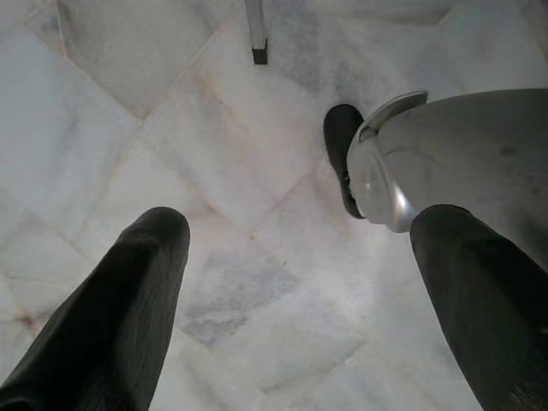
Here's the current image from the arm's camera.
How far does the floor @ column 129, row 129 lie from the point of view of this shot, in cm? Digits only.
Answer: 57.7
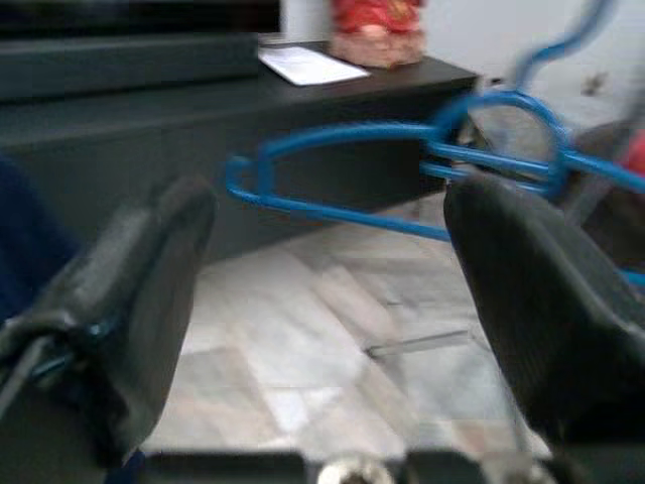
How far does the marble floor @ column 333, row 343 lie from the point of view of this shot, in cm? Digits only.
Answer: 97.5
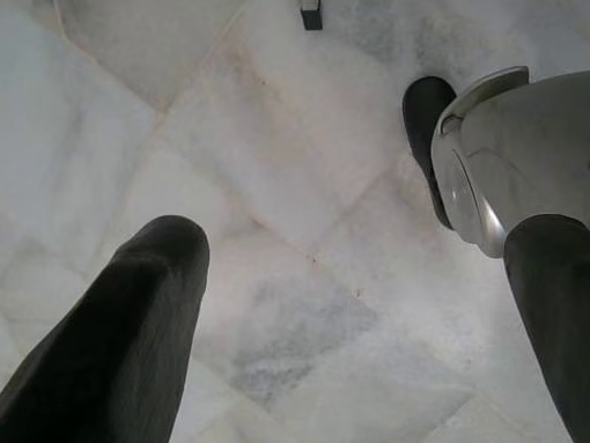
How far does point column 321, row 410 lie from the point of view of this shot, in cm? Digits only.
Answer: 65.9
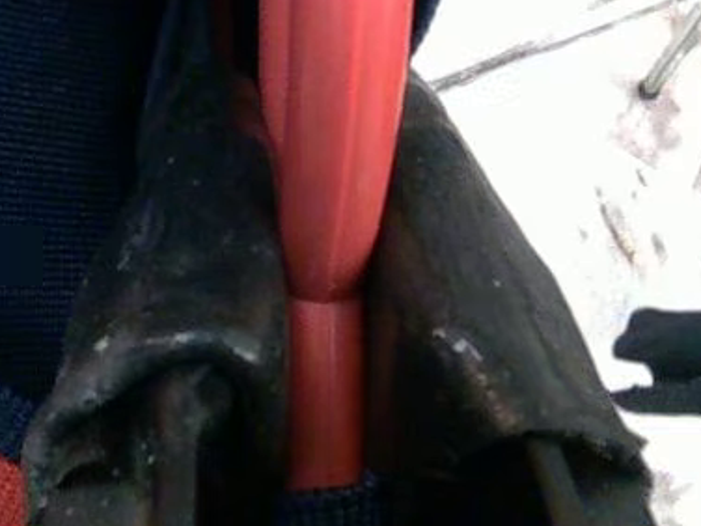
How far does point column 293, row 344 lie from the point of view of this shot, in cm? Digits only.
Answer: 6.2
